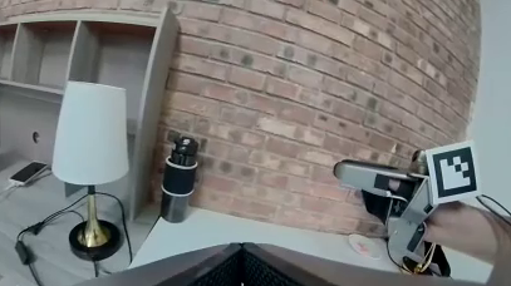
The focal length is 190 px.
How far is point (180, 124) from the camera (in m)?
0.587
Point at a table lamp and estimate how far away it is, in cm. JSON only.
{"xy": [89, 156], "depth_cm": 28.3}
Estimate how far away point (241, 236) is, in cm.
57.1
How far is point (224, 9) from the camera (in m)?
0.501
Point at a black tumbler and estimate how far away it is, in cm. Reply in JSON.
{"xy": [182, 162], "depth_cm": 49.3}
